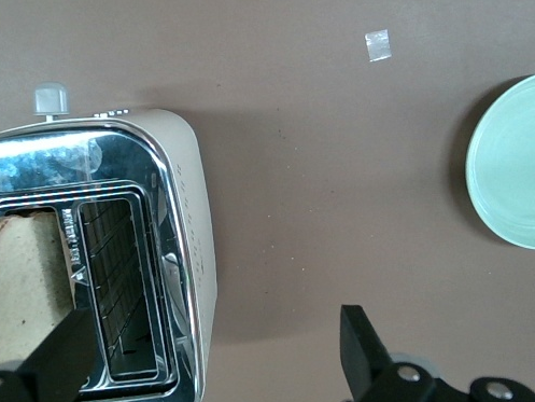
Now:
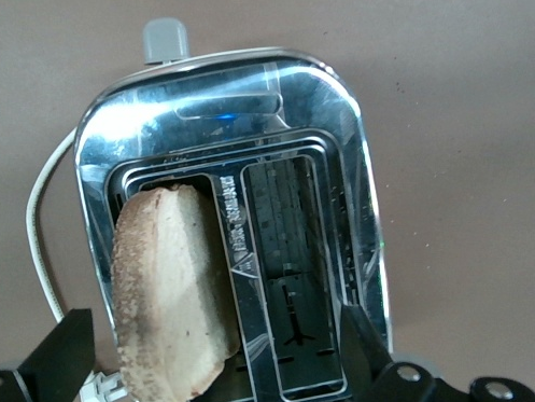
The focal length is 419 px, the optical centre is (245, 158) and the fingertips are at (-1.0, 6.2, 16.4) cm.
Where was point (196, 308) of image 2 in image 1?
[41, 304]
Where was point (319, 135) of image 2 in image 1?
[134, 184]
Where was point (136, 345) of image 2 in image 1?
out of view
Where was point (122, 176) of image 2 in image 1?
out of view
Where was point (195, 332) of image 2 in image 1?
[35, 322]
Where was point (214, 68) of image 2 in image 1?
[58, 132]
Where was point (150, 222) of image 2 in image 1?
out of view
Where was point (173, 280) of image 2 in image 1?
[12, 282]
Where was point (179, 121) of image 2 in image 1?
[31, 168]
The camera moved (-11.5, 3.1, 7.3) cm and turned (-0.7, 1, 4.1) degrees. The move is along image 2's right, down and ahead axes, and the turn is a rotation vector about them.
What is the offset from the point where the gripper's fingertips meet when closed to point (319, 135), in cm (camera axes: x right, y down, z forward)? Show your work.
Match in image 1: (134, 184)
Lens distortion: small
Corrected for the turn = (134, 184) rotated by (0.7, -1, -4.1) degrees = (128, 187)
Disparity in x = 128 - 319 = -191 px
Pixels from centre = 128 - 245 = -117 px
Depth = (focal length · move right - pixels from centre · move ahead) / disparity = (419 · (-11.5) - (-117) · 7.3) / (-191) = (-4818.5 - (-854.1)) / (-191) = -3964.4 / (-191) = 20.8 cm
Right of the camera = (x - centre x) · depth / focal length = (319 - 245) · 20.8 / 419 = 3.7 cm
Down from the camera = (y - centre y) · depth / focal length = (135 - 158) · 20.8 / 419 = -1.1 cm
From the fingertips = (right, down, depth) - fingertips = (3.7, -1.1, 20.8) - (-1.0, 6.2, 16.4) = (4.7, -7.3, 4.4) cm
Between the fingers? no
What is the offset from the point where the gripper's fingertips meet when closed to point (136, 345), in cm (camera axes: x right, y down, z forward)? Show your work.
Match in image 1: out of view, so can't triangulate
Estimated depth ≈ 16.2 cm
Right of the camera = (x - centre x) · depth / focal length = (136 - 245) · 16.2 / 419 = -4.2 cm
Down from the camera = (y - centre y) · depth / focal length = (345 - 158) · 16.2 / 419 = 7.2 cm
From the fingertips = (right, down, depth) - fingertips = (-4.2, 7.2, 16.2) - (-1.0, 6.2, 16.4) = (-3.2, 1.0, -0.2) cm
Between the fingers? maybe
